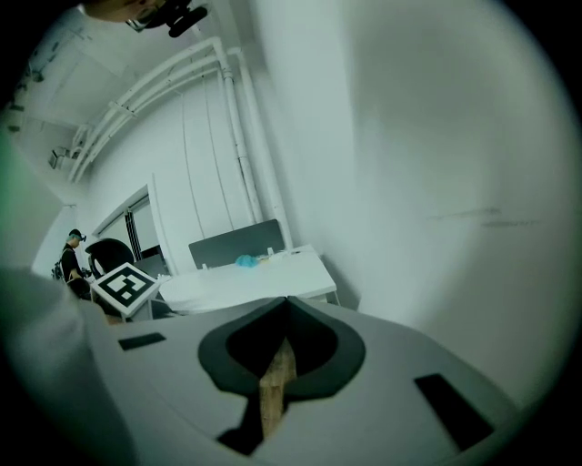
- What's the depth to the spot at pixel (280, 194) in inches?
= 40.8
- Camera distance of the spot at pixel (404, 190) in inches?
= 8.3
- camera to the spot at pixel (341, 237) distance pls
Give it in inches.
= 25.0
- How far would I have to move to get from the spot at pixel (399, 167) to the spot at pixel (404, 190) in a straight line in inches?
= 1.8
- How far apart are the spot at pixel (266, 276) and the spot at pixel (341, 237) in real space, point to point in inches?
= 16.4
